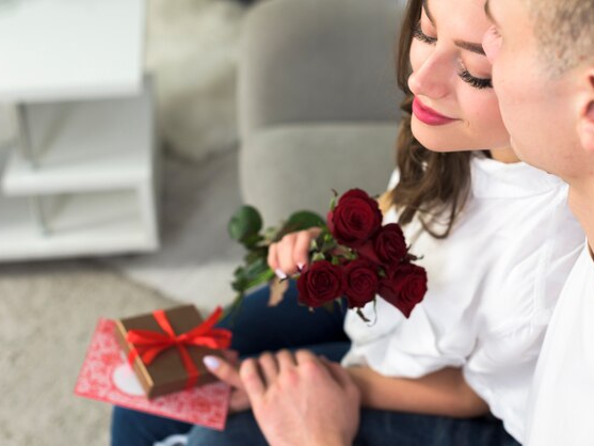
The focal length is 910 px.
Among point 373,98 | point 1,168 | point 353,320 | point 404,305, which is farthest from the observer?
point 1,168

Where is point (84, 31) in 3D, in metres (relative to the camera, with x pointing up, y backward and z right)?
(0.47, -2.27, -0.52)

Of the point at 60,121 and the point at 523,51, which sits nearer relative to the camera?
the point at 523,51

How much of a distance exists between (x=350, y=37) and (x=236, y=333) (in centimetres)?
87

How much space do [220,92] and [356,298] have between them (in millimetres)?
1781

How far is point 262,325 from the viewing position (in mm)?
1475

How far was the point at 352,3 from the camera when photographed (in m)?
2.11

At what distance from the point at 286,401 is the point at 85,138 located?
124cm

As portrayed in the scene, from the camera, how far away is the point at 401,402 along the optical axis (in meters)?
1.28

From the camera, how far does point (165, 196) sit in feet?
8.29

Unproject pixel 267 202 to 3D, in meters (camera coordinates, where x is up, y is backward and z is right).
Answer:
(0.04, -1.81, -0.06)

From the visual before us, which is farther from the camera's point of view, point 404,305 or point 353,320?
point 353,320

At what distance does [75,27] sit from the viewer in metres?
2.29

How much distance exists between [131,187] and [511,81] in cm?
156

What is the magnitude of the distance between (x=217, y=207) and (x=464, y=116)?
1.62 m

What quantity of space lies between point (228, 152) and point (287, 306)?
1255 millimetres

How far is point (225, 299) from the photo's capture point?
7.31 ft

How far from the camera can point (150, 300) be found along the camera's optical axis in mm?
2230

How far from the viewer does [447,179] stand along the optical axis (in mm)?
1172

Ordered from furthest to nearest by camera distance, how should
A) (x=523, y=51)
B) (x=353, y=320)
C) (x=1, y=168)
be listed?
(x=1, y=168) → (x=353, y=320) → (x=523, y=51)

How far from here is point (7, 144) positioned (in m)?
2.57

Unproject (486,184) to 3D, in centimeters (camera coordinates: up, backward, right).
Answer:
(5, -113, 24)

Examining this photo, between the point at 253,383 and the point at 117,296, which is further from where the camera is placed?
the point at 117,296
